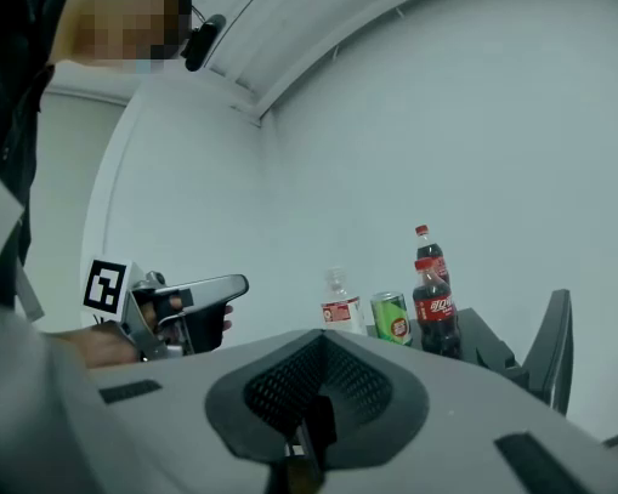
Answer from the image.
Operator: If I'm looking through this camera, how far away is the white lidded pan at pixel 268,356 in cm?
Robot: This photo doesn't show any white lidded pan.
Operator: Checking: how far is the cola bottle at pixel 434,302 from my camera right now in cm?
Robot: 22.8 cm
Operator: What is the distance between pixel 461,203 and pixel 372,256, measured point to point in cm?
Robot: 45.0 cm
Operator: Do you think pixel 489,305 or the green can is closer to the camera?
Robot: the green can
